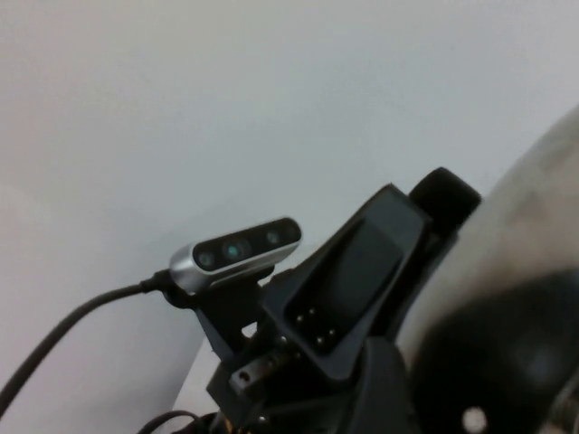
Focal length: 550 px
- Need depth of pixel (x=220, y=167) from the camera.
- 64 cm.
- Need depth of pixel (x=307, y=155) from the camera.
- 66 cm.
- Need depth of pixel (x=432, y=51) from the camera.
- 49 cm.
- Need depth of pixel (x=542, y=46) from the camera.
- 45 cm.
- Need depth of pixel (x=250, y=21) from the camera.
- 55 cm.
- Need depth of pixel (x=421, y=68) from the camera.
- 52 cm.
